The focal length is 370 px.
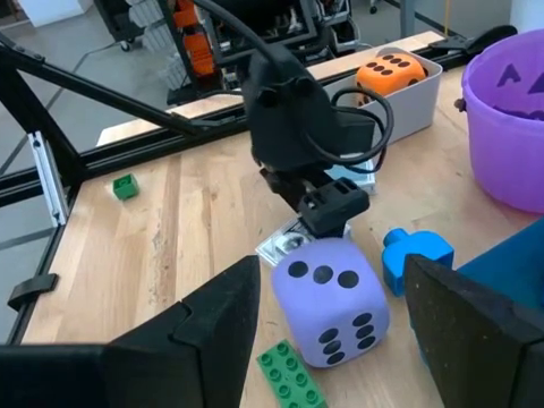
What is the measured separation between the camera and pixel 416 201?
16.87 inches

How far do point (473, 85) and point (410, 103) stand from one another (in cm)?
11.7

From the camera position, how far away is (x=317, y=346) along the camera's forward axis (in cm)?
27.9

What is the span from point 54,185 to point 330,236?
46.7 cm

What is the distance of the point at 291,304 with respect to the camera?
28.2 centimetres

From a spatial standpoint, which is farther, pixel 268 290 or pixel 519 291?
pixel 268 290

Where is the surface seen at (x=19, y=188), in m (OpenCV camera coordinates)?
(-0.446, -0.027, 0.673)

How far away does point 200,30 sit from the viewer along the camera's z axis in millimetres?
2493

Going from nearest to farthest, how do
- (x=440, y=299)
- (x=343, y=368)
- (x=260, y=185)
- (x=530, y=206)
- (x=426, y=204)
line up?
(x=440, y=299)
(x=343, y=368)
(x=530, y=206)
(x=426, y=204)
(x=260, y=185)

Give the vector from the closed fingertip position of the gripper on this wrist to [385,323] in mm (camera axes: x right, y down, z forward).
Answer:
(75, 78, 181)

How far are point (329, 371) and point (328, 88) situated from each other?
438 mm

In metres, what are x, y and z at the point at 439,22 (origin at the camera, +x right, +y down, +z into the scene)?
(1.322, -1.438, 2.792)

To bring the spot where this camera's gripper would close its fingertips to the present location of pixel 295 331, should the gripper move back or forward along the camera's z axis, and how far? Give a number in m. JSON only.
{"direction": "forward", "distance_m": 0.173}

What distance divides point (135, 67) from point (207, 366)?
4141 mm

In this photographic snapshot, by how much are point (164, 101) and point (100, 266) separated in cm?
262.1

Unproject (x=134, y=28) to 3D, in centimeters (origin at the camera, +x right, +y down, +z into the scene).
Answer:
(-141.4, -180.7, 385.2)

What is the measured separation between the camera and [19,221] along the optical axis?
2252 mm

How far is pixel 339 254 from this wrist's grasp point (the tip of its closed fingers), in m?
0.200

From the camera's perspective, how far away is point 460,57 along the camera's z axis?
624 mm

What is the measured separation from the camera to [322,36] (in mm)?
291

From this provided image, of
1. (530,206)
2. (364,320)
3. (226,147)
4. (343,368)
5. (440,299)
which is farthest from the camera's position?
(226,147)

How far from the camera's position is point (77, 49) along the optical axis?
4351 mm

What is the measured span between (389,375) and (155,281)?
0.925ft

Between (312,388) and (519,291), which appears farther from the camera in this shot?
(519,291)

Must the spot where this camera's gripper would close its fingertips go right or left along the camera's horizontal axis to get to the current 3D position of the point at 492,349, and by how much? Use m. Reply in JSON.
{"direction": "right", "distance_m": 0.022}

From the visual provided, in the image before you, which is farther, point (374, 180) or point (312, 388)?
point (374, 180)

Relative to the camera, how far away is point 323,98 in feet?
0.864
